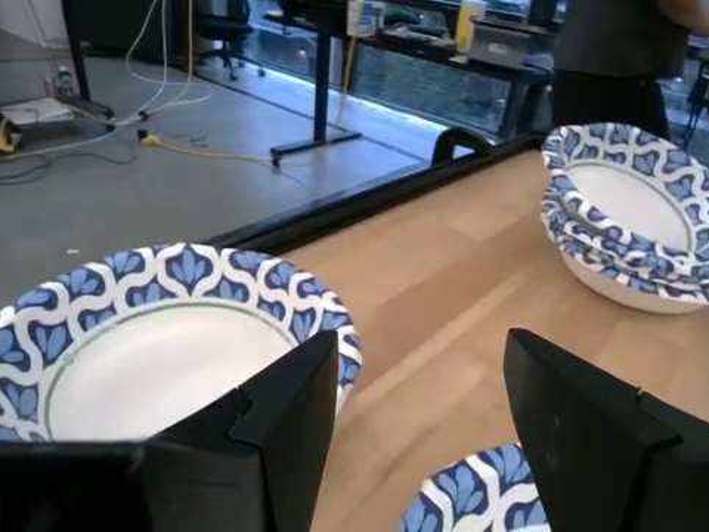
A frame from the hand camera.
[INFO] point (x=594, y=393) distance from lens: 0.07 m
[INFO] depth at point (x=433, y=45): 2.02 m
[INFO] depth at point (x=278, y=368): 0.08 m
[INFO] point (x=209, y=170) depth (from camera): 2.61 m
